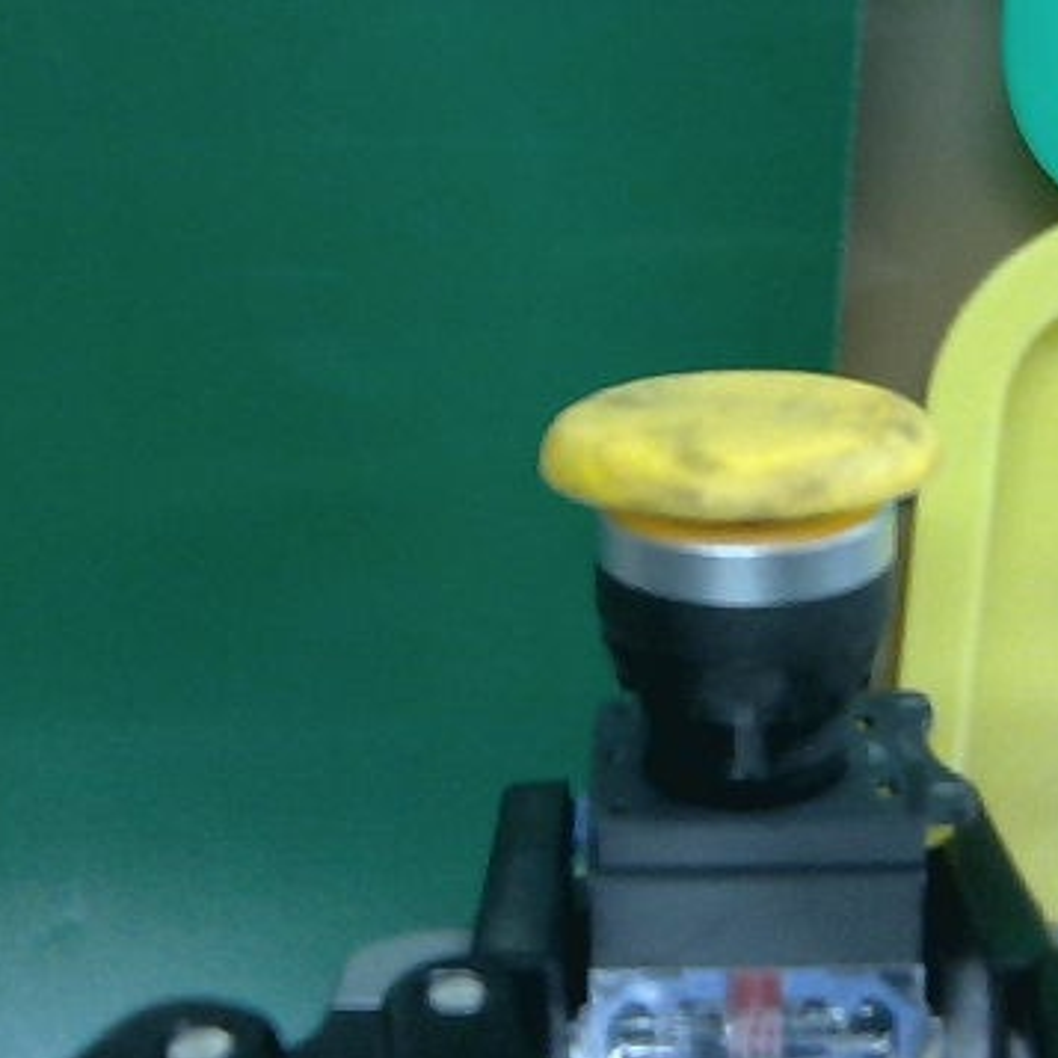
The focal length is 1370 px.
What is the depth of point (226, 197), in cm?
20.0
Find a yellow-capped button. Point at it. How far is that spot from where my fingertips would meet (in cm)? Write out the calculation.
Where the fingertips would meet: at (741, 876), depth ≈ 16.0 cm
Yellow-capped button: at (706, 446), depth ≈ 13.1 cm
Ahead = object depth - fingertip depth = 13.1 - 16.0 = -2.9 cm
Right of the fingertips ≈ -0.5 cm
Down from the fingertips ≈ -5.2 cm
Distance = √(ahead² + right² + down²) = √((-2.9)² + (-0.5)² + (-5.2)²) = 6.0 cm
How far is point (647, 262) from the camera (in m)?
0.208
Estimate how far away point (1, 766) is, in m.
0.215
